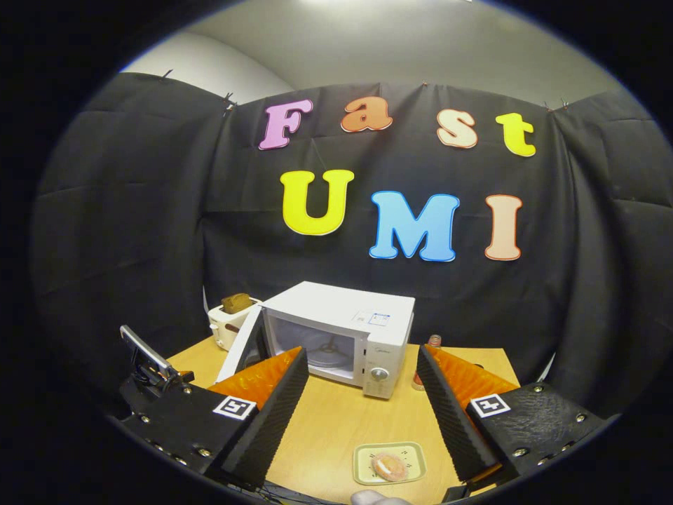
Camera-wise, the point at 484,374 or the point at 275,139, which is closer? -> The point at 484,374.
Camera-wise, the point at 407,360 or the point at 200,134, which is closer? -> The point at 407,360.
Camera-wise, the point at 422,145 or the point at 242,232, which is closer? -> The point at 422,145.
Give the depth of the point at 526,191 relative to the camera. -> 64.8 cm.
